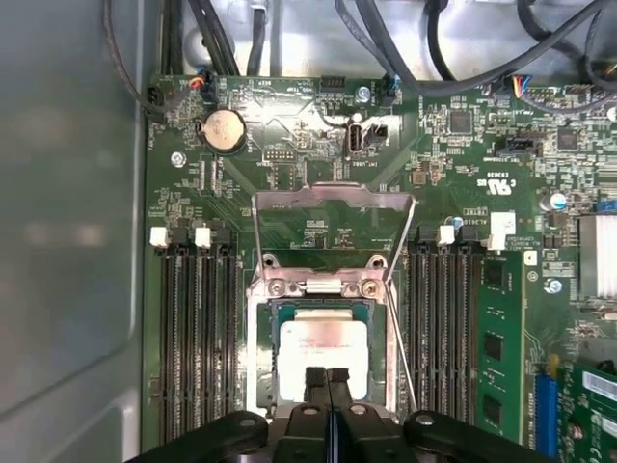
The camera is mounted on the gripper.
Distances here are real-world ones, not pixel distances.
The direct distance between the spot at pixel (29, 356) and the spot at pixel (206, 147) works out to 4.7 in.
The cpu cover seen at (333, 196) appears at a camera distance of 5.5 in.
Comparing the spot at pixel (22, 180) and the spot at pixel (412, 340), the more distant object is the spot at pixel (412, 340).
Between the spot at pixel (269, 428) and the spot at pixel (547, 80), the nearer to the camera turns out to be the spot at pixel (269, 428).
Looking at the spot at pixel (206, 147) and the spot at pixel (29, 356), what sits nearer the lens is the spot at pixel (29, 356).
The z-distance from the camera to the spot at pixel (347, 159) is 7.8 in.
